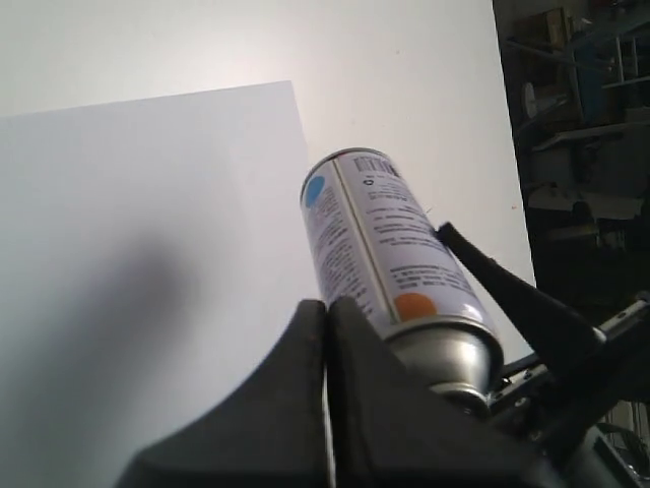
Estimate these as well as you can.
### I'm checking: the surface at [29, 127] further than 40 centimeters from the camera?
No

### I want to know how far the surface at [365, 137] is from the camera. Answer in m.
0.437 meters

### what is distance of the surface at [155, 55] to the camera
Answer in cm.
27.9 centimeters

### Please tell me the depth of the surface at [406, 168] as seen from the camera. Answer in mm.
491 millimeters

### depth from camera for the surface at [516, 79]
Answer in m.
3.350 meters

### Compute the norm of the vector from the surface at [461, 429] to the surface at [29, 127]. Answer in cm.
23.1 centimeters

